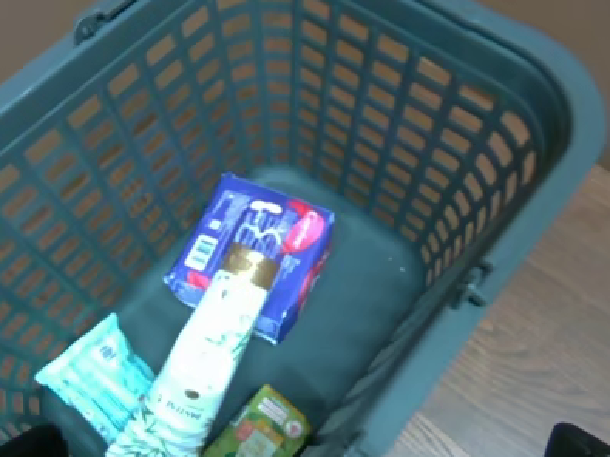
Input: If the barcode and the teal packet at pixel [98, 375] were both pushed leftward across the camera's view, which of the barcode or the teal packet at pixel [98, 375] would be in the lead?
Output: The teal packet.
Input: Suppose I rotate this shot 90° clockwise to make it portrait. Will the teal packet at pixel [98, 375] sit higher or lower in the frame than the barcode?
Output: Higher.
